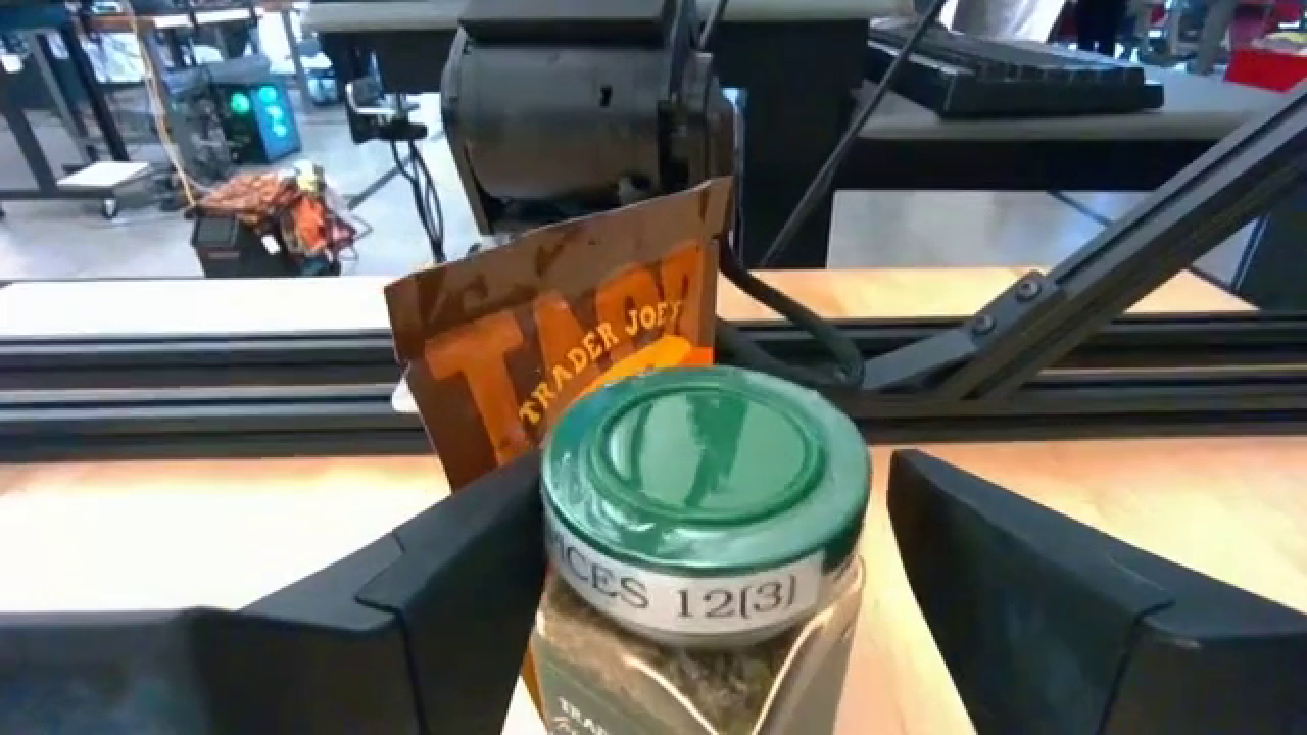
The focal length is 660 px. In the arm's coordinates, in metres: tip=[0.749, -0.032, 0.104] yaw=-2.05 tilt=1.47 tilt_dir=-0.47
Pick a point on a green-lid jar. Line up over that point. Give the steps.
Green-lid jar: at (703, 535)
Where the gripper would land: (720, 489)
Error right in the picture ~ -0.004 m
Error up in the picture ~ -0.028 m
Picture right, in the arm's axes = (cos(yaw), sin(yaw)) = (cos(-2.05), sin(-2.05)) = (-0.461, -0.887)
Picture up, in the arm's axes = (-sin(yaw), cos(yaw)) = (0.887, -0.461)
Move = error right * picture right + error up * picture up = -0.004 * (-0.461, -0.887) + (-0.028) * (0.887, -0.461) = (-0.023, 0.016) m
Target = tip + move = (0.749, -0.032) + (-0.023, 0.016) = (0.726, -0.016) m
Distance to move = sqrt((-0.023)**2 + 0.016**2) = 0.028 m
Lined up before the move (within 0.02 m)? 0.028 >= 0.02, so no
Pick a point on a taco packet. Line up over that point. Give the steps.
Taco packet: at (562, 350)
Where the gripper would land: (720, 489)
Error right in the picture ~ -0.028 m
Error up in the picture ~ 0.025 m
Picture right, in the arm's axes = (cos(yaw), sin(yaw)) = (cos(-2.05), sin(-2.05)) = (-0.461, -0.887)
Picture up, in the arm's axes = (-sin(yaw), cos(yaw)) = (0.887, -0.461)
Move = error right * picture right + error up * picture up = -0.028 * (-0.461, -0.887) + 0.025 * (0.887, -0.461) = (0.035, 0.013) m
Target = tip + move = (0.749, -0.032) + (0.035, 0.013) = (0.784, -0.019) m
Distance to move = sqrt(0.035**2 + 0.013**2) = 0.037 m
Lined up before the move (within 0.02 m)? 0.037 >= 0.02, so no
